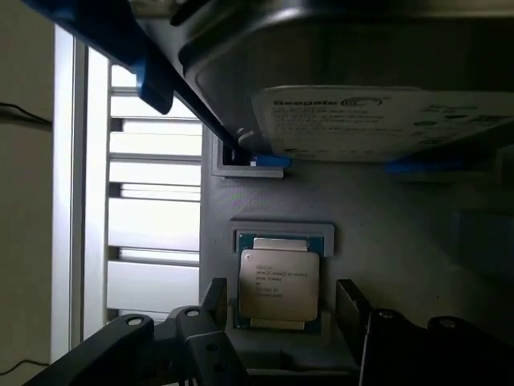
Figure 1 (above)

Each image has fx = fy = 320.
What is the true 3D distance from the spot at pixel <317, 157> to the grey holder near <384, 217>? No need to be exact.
54 millimetres.

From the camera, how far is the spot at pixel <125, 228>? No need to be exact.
192 millimetres.

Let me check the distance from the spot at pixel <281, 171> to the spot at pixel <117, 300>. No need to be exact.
135 millimetres.

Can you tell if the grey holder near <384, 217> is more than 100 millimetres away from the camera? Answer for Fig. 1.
Yes.

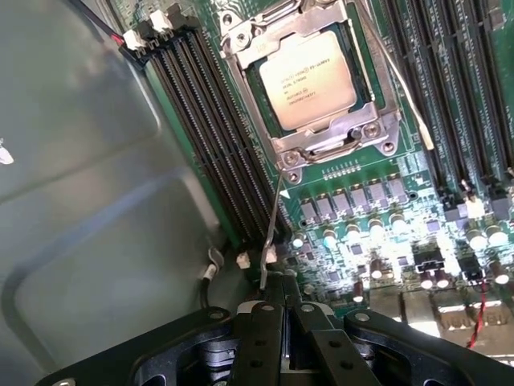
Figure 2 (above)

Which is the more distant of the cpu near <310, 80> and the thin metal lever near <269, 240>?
The thin metal lever.

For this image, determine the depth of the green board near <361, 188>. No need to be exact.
180 millimetres.

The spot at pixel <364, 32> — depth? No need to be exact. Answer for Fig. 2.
152 millimetres.

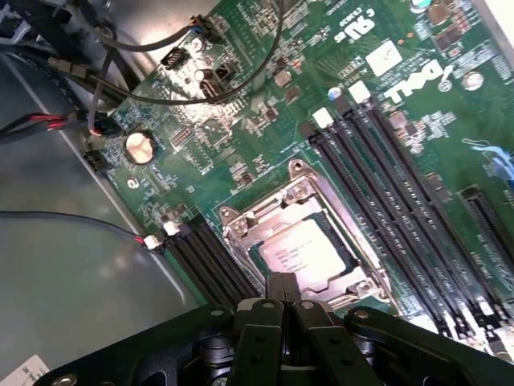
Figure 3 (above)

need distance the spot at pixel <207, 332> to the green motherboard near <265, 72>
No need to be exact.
135 millimetres.

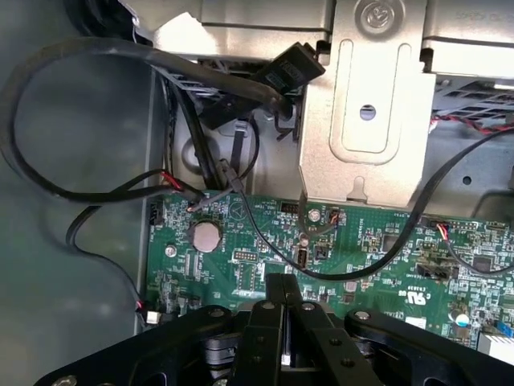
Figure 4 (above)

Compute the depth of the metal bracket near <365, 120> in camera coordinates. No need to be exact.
123 millimetres.

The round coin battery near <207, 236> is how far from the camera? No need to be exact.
213 millimetres.

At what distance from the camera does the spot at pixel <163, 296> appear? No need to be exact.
224 millimetres.

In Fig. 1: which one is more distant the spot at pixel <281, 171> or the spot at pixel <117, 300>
The spot at pixel <117, 300>.

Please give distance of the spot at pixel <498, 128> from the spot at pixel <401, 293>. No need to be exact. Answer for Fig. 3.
104 millimetres.

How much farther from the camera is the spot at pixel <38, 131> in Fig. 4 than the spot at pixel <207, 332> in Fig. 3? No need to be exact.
25 millimetres.

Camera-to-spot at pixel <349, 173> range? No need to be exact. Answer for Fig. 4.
125 millimetres.

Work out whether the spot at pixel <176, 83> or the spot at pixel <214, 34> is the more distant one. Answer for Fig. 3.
The spot at pixel <176, 83>.

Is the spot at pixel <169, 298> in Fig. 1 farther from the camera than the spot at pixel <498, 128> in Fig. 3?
Yes.

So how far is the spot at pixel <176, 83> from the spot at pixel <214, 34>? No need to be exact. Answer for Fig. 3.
40 millimetres.

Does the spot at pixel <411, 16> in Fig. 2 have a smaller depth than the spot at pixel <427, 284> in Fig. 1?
Yes.

